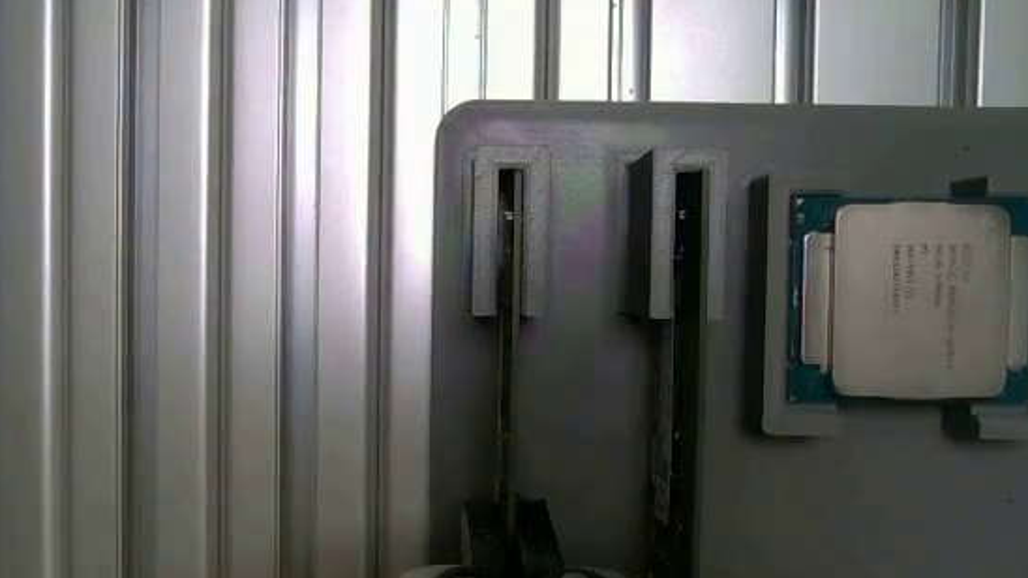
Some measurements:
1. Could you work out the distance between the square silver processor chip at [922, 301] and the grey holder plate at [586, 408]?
7.6 cm
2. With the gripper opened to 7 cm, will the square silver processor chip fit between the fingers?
yes
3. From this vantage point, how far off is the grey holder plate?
17.4 cm
